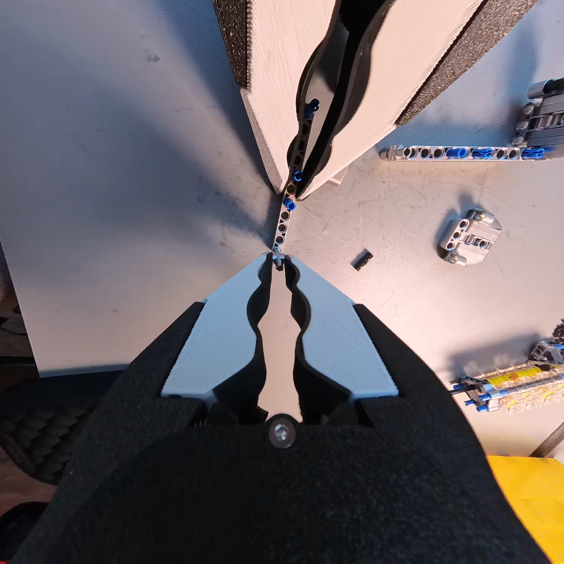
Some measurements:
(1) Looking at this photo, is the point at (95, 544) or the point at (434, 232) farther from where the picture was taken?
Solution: point at (434, 232)
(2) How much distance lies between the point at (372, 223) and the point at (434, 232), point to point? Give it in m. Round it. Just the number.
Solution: 0.05
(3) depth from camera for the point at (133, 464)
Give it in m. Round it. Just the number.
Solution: 0.05
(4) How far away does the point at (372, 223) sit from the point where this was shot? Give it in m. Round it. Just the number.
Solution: 0.17
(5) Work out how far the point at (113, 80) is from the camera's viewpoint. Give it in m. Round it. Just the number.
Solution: 0.12
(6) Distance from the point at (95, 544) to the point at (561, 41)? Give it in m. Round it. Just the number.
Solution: 0.27
